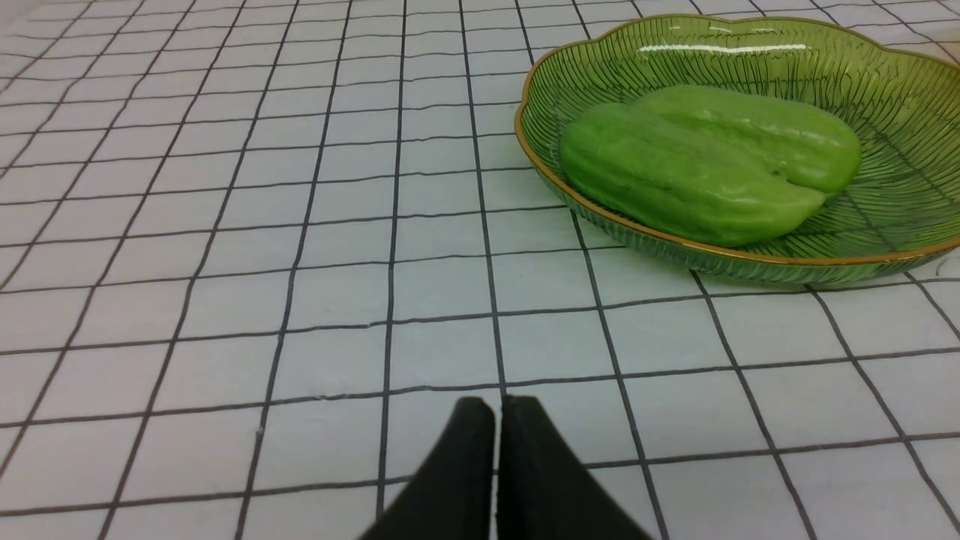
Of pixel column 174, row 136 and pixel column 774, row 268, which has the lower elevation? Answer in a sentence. The one that's lower is pixel column 174, row 136.
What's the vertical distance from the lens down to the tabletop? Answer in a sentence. The camera is 221 mm above the tabletop.
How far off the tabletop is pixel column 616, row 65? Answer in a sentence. Pixel column 616, row 65 is 24 mm above the tabletop.
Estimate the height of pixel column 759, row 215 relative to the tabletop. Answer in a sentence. Pixel column 759, row 215 is 33 mm above the tabletop.
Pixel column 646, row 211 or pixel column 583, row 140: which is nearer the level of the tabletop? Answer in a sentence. The one that's lower is pixel column 646, row 211.
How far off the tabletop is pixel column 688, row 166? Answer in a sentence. Relative to the tabletop, the height of pixel column 688, row 166 is 44 mm.
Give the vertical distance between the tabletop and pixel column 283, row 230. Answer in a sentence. Relative to the tabletop, the height of pixel column 283, row 230 is 0 mm.
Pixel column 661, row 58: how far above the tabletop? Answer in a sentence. Relative to the tabletop, the height of pixel column 661, row 58 is 26 mm.
